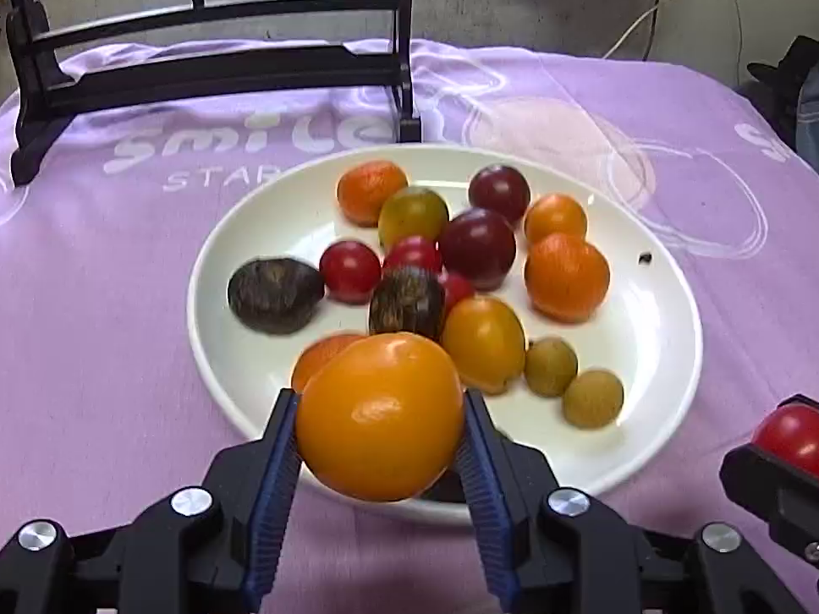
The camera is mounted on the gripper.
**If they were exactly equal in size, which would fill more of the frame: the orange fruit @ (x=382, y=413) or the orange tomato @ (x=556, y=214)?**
the orange fruit

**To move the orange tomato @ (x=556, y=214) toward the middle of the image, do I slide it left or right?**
left

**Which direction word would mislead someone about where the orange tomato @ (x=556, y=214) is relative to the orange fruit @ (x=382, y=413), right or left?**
left

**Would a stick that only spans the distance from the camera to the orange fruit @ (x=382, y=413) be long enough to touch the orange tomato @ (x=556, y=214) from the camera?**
no

